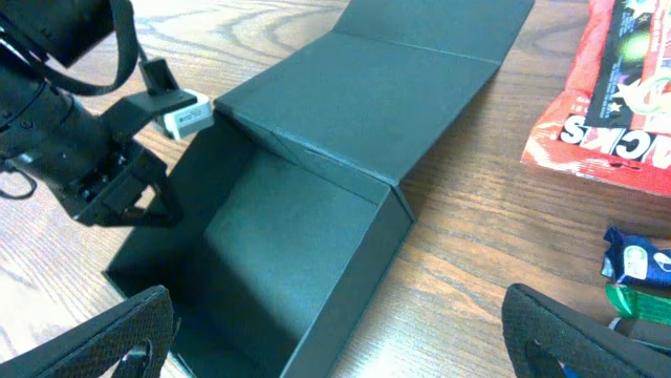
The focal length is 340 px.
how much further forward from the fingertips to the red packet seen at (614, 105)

0.164 metres

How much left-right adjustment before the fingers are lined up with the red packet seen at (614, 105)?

right 0.193 metres

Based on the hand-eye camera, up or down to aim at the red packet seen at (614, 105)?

up

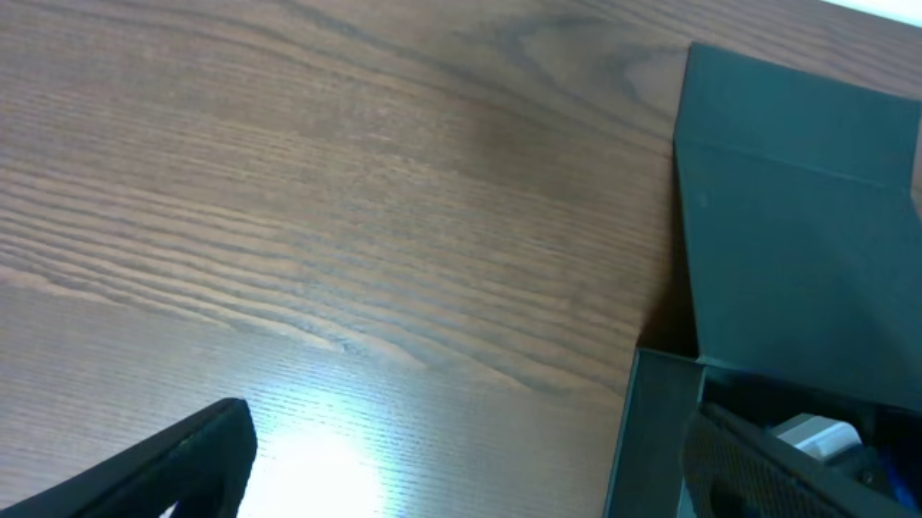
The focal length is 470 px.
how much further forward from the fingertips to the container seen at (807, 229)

0.238 metres

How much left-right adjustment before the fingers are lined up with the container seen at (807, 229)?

right 0.246 metres

